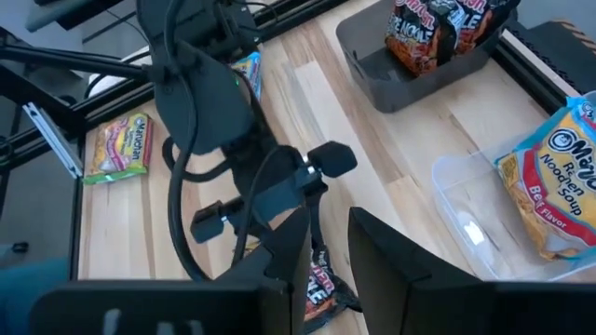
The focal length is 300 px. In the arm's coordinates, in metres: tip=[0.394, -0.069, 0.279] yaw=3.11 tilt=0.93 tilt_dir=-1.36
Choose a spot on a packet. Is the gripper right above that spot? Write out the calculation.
Packet: pixel (547, 171)
Spot straight below the gripper: (385, 306)
Error right in the image ≈ 0.169 m
Error up in the image ≈ 0.103 m
Image right, in the arm's axes = (cos(yaw), sin(yaw)) = (cos(3.11), sin(3.11)) = (-1.000, 0.032)
Image up, in the arm's axes = (-sin(yaw), cos(yaw)) = (-0.032, -1.000)
Move = error right × image right + error up × image up = 0.169 × (-1.000, 0.032) + 0.103 × (-0.032, -1.000) = (-0.172, -0.098) m
New position = tip + move = (0.394, -0.069) + (-0.172, -0.098) = (0.222, -0.167) m
Length of the move = √((-0.172)² + (-0.098)²) = 0.198 m
Lined up (within 0.02 m)? 0.198 ≥ 0.02, so no
